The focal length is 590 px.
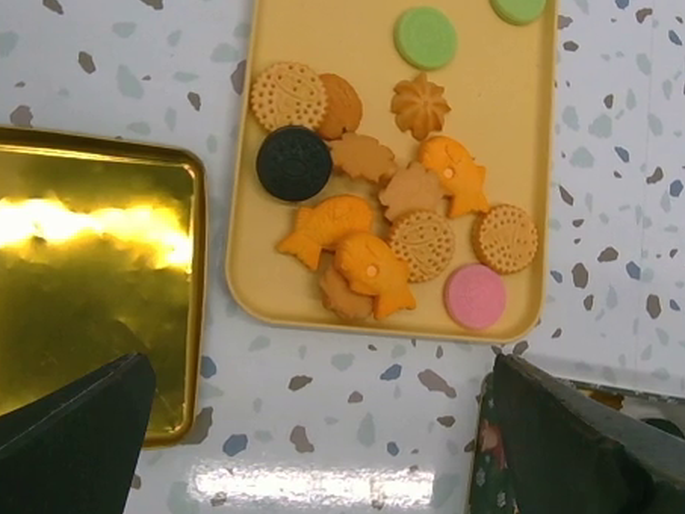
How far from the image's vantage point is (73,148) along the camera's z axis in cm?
34.4

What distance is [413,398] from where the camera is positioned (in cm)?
39.0

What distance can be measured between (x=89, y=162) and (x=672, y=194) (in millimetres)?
430

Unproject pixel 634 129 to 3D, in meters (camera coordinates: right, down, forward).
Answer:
(0.232, -0.101, 0.463)

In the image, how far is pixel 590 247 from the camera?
441 mm

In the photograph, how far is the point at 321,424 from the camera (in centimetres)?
37.2

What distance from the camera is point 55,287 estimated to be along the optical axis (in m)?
0.34

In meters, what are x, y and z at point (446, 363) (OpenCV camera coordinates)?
(0.071, 0.073, 0.399)

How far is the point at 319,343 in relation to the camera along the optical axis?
0.38 m

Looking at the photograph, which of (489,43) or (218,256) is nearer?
(218,256)

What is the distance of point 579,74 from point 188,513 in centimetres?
41.6

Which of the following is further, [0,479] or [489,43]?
[489,43]

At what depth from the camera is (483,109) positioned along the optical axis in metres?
0.42

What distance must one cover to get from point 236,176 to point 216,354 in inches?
4.29

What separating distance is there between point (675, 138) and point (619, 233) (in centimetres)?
10.1

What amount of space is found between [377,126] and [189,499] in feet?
0.87

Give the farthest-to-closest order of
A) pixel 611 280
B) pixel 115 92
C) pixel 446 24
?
pixel 611 280 > pixel 446 24 > pixel 115 92

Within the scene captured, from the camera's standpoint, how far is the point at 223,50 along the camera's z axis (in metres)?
0.38

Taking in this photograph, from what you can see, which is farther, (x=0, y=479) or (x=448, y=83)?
(x=448, y=83)

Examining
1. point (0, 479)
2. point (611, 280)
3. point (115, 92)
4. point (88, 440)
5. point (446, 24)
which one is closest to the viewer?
point (0, 479)

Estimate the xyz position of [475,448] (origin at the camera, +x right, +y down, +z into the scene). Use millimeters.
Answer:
(91, 131, 399)

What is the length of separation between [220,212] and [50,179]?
0.10m

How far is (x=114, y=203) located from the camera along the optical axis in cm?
34.9
